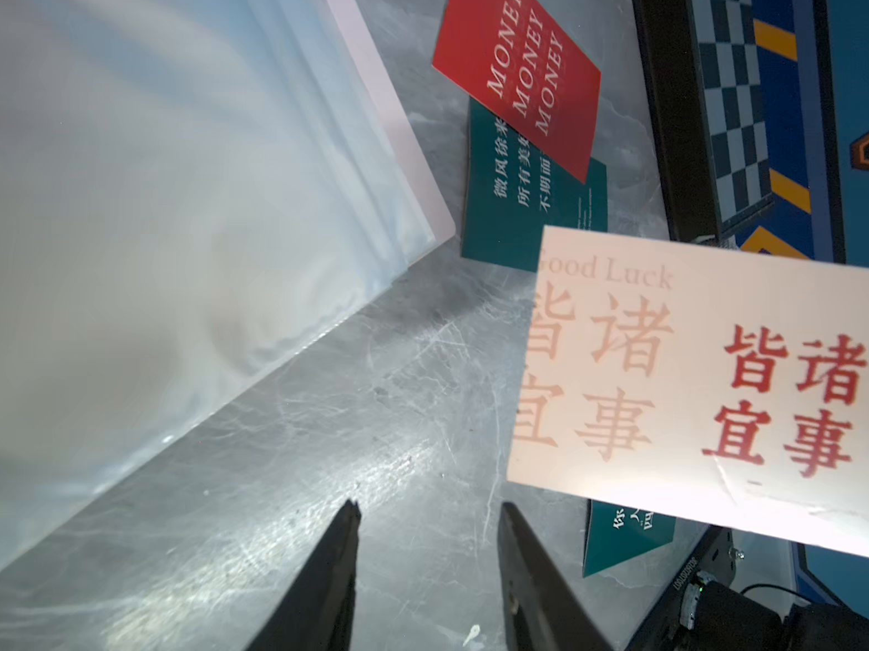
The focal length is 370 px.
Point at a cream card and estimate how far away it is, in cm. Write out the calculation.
Location: (721, 393)
Opposite edges: (724, 525), (765, 256)
Size in the image = sqrt((765 - 724)^2 + (525 - 256)^2) = 272 px
Actual size: about 8.9 cm
Depth = focal length * actual size / size in the image = 370 * 8.9 / 272 = 12.1 cm
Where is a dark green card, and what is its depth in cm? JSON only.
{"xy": [525, 194], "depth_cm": 24.7}
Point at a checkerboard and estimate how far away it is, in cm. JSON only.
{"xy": [725, 104], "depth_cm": 33.8}
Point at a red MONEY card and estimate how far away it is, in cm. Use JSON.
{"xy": [506, 53], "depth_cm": 24.0}
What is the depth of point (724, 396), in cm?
12.7
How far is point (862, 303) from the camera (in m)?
0.125
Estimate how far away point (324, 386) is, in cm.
17.7
